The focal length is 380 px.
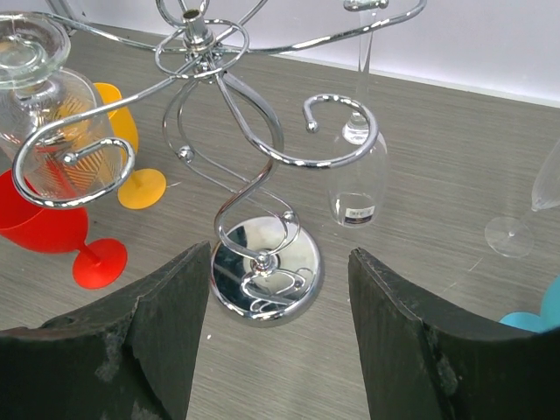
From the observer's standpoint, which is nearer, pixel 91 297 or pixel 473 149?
pixel 91 297

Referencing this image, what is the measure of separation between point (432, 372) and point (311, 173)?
51.3cm

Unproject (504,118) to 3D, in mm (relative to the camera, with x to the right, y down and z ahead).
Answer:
(359, -146, 597)

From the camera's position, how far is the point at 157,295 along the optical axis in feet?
0.305

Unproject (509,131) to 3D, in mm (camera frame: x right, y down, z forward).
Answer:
(358, -122, 581)

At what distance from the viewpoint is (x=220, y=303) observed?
46.2 centimetres

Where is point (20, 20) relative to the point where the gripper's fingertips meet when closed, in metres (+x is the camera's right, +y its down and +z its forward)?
(-0.140, -0.121, 0.057)

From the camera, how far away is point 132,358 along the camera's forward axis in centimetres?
7.4

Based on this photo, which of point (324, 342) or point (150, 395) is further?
point (324, 342)

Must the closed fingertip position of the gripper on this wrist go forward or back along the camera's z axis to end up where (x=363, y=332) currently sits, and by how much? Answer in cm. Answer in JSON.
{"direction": "back", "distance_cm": 3.2}

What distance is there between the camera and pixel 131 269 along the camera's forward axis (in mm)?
509

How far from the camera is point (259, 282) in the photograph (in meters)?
0.464

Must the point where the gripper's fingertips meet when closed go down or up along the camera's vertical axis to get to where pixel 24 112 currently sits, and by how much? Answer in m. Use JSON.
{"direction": "up", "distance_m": 0.070}

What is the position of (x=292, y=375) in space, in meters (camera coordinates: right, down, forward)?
(0.014, 0.186, 0.421)

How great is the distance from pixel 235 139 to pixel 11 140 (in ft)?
1.413

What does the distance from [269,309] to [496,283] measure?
0.279 m

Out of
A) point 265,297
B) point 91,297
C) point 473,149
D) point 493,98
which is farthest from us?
point 493,98

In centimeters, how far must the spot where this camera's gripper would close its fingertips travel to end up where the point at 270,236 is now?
34.3

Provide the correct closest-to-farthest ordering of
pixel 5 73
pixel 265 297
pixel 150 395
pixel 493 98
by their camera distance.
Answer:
pixel 150 395, pixel 5 73, pixel 265 297, pixel 493 98

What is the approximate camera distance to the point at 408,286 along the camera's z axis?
0.326 ft

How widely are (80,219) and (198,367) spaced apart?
213 millimetres

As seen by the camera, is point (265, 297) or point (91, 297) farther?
point (91, 297)

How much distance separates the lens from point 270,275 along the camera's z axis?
1.526 ft

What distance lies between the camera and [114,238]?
0.537 metres

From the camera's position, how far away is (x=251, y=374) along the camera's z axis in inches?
16.75

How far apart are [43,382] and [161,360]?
42 mm

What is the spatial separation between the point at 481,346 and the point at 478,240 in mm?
499
